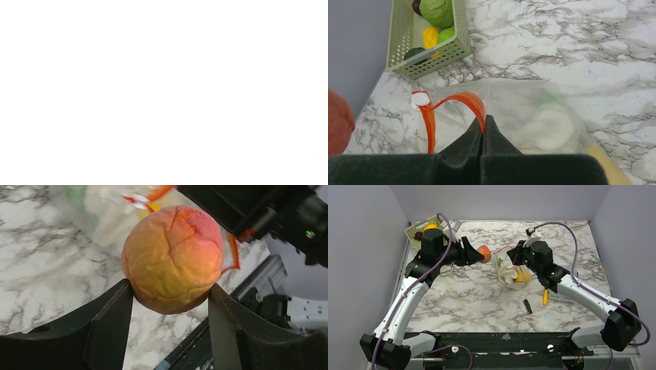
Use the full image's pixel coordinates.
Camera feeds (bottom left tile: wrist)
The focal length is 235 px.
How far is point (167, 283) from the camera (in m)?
0.125
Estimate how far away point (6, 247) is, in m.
0.342
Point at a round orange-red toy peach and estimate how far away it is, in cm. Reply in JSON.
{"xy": [172, 256], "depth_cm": 12.4}
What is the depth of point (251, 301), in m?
0.685
